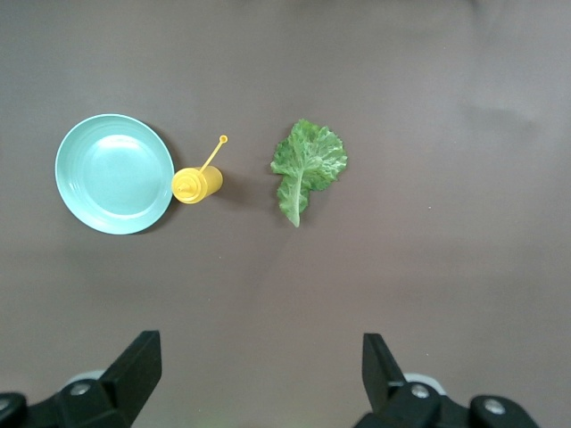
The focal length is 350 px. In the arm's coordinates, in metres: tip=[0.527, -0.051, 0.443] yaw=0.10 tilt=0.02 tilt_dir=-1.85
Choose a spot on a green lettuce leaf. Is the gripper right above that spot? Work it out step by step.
Green lettuce leaf: pixel (310, 160)
Where the gripper would land: (280, 215)
Offset right in the picture ≈ 0.050 m
Offset up in the picture ≈ 0.096 m
Picture right, in the arm's axes = (cos(yaw), sin(yaw)) = (cos(0.10), sin(0.10)) = (0.995, 0.100)
Picture up, in the arm's axes = (-sin(yaw), cos(yaw)) = (-0.100, 0.995)
Move = offset right · picture right + offset up · picture up = 0.050 · (0.995, 0.100) + 0.096 · (-0.100, 0.995) = (0.040, 0.101) m
Goal = tip + move = (0.527, -0.051) + (0.040, 0.101) = (0.567, 0.050) m
Distance to move = √(0.040² + 0.101²) = 0.109 m
Lined up (within 0.02 m)? 0.109 ≥ 0.02, so no
